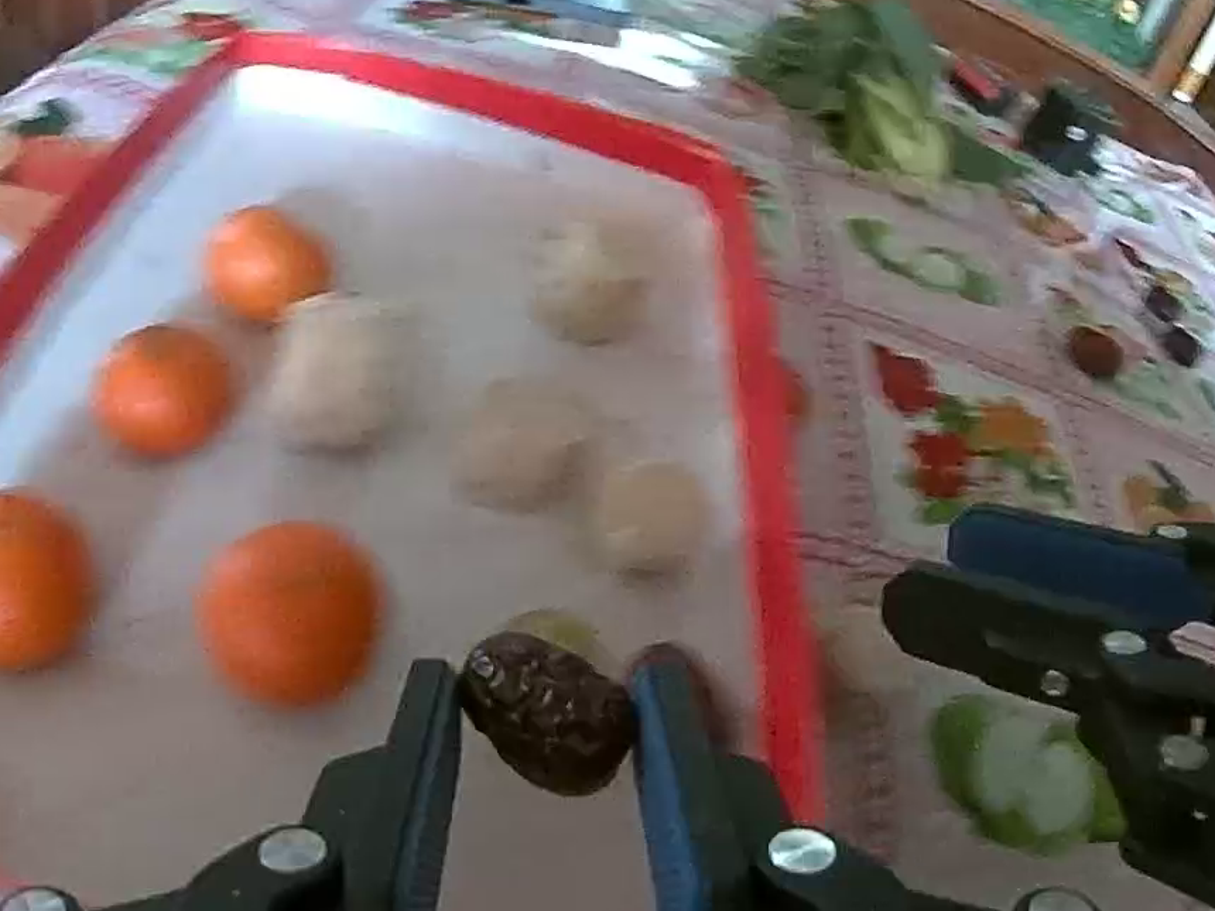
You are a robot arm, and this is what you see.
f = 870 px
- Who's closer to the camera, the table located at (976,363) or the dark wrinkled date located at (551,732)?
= dark wrinkled date
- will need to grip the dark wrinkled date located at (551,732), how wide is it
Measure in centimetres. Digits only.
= 1.8
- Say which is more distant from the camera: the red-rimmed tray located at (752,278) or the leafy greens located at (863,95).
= leafy greens
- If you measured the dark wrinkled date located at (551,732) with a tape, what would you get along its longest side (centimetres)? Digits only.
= 2.5
